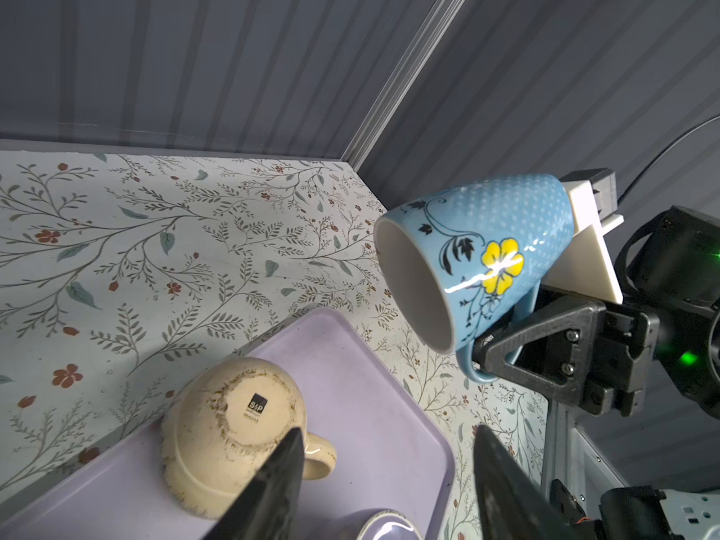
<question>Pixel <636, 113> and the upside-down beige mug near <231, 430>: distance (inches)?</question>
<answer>27.6 in</answer>
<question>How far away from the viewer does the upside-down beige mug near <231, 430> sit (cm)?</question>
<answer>20.4 cm</answer>
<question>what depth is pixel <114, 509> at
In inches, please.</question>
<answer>8.7 in</answer>
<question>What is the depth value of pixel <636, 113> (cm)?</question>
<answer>46.9 cm</answer>
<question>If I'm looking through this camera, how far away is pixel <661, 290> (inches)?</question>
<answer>8.0 in</answer>
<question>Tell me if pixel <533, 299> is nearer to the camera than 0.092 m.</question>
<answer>nope</answer>
